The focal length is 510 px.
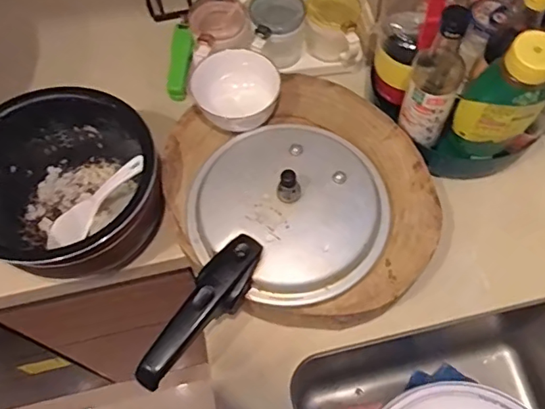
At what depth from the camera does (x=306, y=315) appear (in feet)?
1.912

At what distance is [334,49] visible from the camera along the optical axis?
81.4 centimetres

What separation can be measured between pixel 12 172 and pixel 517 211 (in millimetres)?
694

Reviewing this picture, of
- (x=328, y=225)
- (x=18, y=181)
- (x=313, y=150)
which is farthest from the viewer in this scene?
(x=18, y=181)

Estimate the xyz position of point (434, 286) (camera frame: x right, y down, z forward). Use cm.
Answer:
(22.3, 11.2, 68.1)

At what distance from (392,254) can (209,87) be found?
12.74 inches

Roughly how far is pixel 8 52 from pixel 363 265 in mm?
772

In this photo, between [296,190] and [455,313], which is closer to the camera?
[296,190]

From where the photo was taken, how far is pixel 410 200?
0.645 metres

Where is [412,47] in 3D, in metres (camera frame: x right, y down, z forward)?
(0.188, -0.210, 0.677)

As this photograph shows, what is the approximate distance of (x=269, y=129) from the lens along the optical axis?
2.158 ft

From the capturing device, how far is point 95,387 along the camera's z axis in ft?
4.468

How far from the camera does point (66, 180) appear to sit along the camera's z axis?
2.430 feet

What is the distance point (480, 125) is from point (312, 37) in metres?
0.330

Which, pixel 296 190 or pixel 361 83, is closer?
pixel 296 190

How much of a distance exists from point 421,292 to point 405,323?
5.0cm

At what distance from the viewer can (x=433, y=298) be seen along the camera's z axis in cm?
67.3

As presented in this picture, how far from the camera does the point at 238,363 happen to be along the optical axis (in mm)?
645

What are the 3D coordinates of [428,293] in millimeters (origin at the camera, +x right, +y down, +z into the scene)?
(213, 121, 676)

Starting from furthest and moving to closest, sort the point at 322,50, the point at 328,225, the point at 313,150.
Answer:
the point at 322,50
the point at 313,150
the point at 328,225

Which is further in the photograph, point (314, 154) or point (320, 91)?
point (320, 91)

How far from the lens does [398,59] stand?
692mm

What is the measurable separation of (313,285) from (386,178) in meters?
0.182
